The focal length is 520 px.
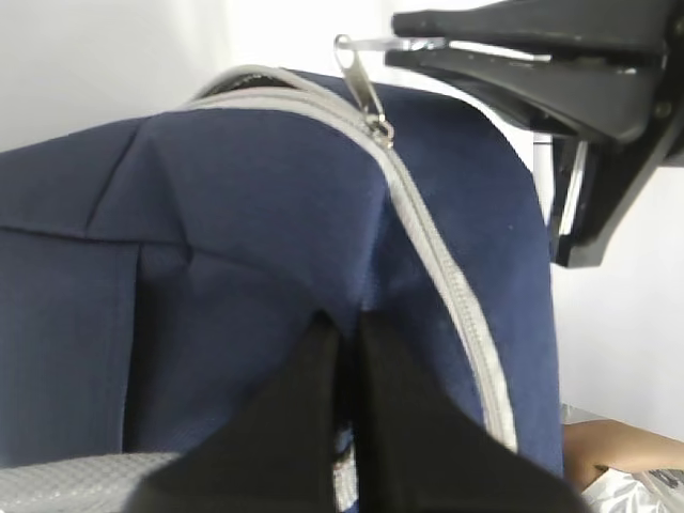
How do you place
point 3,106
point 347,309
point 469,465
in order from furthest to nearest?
point 3,106 > point 347,309 > point 469,465

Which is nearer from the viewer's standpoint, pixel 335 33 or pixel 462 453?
pixel 462 453

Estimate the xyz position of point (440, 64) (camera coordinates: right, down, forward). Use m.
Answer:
(0.031, -0.055, 0.166)

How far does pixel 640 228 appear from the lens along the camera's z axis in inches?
30.93

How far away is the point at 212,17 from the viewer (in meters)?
0.335

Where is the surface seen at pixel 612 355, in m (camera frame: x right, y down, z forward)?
(0.441, 0.189, 0.864)

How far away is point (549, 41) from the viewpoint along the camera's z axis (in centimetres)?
16.8

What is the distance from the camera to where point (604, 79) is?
171mm

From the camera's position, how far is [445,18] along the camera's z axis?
0.537 feet

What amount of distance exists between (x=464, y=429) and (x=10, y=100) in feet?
0.893

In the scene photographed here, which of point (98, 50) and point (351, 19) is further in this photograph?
point (351, 19)

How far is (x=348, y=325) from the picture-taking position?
0.108 meters

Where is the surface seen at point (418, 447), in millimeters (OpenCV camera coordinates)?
(10, 26, 66)

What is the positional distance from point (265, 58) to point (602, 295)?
70.8 centimetres

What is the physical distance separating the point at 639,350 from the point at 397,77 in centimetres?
63.9

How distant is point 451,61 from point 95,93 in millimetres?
208

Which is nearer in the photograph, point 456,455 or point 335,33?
point 456,455

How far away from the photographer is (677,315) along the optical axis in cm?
78.8

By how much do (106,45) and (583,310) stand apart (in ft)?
2.684

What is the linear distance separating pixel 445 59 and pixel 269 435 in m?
0.134

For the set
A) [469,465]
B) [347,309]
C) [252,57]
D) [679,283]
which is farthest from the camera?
[679,283]

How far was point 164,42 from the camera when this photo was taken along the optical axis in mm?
313

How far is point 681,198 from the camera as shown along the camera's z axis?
0.739 m
